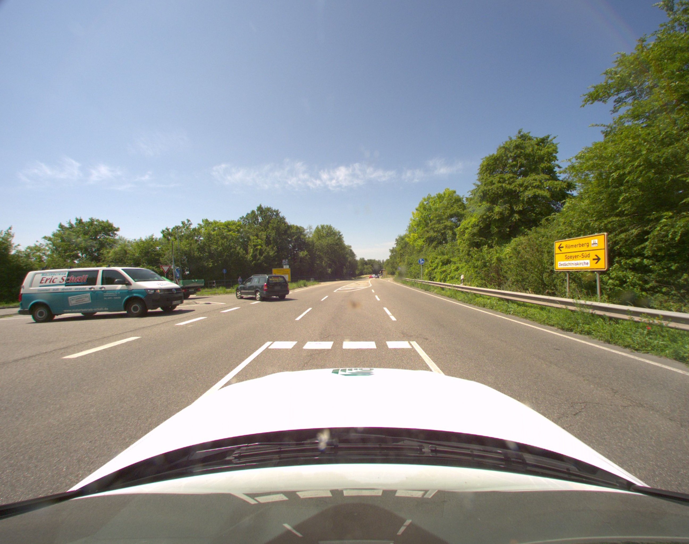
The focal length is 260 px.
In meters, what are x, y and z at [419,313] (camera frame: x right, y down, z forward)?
(2.53, 1.53, 9.31)

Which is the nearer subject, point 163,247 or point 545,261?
point 545,261

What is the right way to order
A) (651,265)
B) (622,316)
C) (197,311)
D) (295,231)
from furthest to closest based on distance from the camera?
(295,231), (197,311), (651,265), (622,316)

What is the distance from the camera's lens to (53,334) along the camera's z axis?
6.85 metres

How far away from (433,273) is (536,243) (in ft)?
46.6

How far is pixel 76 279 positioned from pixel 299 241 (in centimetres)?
5139

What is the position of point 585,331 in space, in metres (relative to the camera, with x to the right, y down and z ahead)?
(5.46, 1.40, 5.97)

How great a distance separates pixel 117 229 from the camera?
35780mm

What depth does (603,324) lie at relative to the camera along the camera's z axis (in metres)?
5.51

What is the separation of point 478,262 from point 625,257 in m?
7.33

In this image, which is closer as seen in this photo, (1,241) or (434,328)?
(434,328)

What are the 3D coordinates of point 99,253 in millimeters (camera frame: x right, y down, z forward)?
(-32233, -2175, 33190)

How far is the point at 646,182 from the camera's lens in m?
7.86

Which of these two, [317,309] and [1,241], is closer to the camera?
[317,309]

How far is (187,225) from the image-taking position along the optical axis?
40.1 metres

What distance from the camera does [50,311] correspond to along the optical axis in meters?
9.41

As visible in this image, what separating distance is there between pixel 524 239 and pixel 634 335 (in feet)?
30.4

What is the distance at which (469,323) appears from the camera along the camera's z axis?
7393 millimetres

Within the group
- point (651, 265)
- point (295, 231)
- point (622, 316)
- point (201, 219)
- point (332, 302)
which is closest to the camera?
point (622, 316)

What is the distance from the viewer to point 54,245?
29572 millimetres

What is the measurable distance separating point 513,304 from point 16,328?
16717 millimetres

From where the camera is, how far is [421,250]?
39.9 metres

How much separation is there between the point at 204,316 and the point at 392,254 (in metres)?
59.9
